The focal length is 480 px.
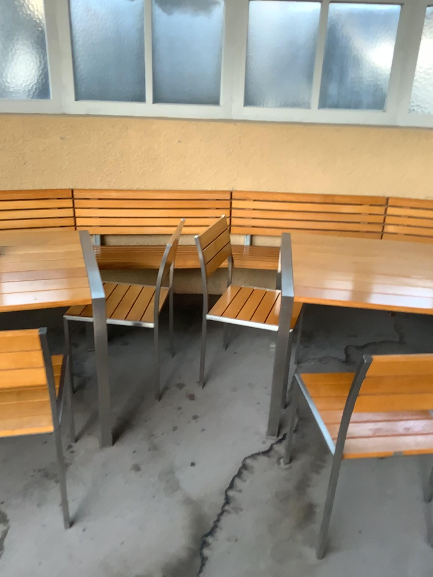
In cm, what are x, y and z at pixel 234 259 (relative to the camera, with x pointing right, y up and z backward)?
(13, 16, -331)

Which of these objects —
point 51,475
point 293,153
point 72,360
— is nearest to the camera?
point 51,475

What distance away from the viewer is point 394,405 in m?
1.44

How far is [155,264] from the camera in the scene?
10.3 feet

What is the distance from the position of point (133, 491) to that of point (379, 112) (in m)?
2.86

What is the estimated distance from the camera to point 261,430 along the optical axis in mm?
2275

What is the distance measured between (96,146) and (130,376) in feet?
5.16

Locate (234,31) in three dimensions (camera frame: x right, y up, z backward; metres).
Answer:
(0.13, 1.67, -3.17)

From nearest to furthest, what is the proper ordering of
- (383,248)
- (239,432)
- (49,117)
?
(239,432), (383,248), (49,117)

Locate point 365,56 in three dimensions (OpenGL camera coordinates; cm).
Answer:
(100, 152, -320)

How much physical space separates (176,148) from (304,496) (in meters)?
2.33

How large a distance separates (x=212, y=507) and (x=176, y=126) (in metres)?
2.40

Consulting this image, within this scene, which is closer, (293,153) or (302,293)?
(302,293)

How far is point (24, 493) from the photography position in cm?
187

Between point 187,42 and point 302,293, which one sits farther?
point 187,42

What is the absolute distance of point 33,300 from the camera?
5.81 feet

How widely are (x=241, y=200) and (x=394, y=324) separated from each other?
4.40 feet

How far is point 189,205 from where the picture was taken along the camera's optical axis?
335 cm

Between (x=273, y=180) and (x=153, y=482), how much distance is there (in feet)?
7.21

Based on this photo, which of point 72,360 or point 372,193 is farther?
point 372,193

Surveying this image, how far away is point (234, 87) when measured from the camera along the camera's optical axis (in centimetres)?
328

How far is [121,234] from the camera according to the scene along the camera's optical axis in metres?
3.04

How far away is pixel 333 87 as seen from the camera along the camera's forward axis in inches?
129
